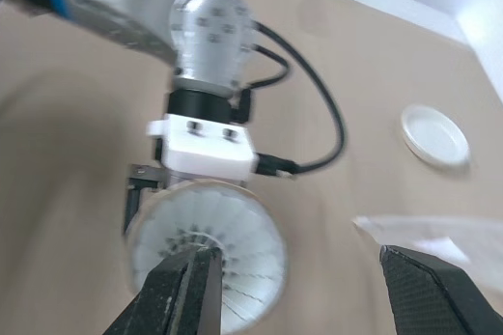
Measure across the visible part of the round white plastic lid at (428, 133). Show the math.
Actual size ~ 10.9 cm
Opposite edges: (402, 116), (468, 160)
Size in pixels = sqrt((468 - 402)**2 + (160 - 116)**2) = 79 px
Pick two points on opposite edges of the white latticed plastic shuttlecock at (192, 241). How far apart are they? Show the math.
Actual size ~ 7.2 cm
Opposite edges: (137, 215), (282, 285)
Size in pixels = sqrt((282 - 137)**2 + (285 - 215)**2) = 161 px
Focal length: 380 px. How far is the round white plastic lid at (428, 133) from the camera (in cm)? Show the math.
Depth = focal length * actual size / size in pixels = 380 * 10.9 / 79 = 52.4 cm
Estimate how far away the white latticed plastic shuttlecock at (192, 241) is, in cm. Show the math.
Depth = focal length * actual size / size in pixels = 380 * 7.2 / 161 = 17.0 cm
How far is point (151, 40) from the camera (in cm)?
24.3
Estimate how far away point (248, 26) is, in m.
0.253
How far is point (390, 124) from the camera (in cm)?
50.7
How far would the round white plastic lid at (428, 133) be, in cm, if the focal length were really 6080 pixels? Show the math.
Depth = focal length * actual size / size in pixels = 6080 * 10.9 / 79 = 838.9 cm
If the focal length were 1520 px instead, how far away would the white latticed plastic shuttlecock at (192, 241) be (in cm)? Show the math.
Depth = focal length * actual size / size in pixels = 1520 * 7.2 / 161 = 68.0 cm
